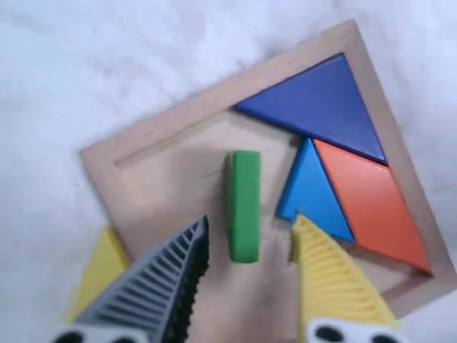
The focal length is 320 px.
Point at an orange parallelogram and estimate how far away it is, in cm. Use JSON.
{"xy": [375, 210], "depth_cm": 13.0}
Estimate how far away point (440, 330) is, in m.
0.146
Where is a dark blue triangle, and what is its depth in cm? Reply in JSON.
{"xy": [314, 103], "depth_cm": 12.6}
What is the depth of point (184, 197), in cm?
13.3
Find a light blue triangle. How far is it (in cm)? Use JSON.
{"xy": [310, 194], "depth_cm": 12.8}
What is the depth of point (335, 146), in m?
0.128
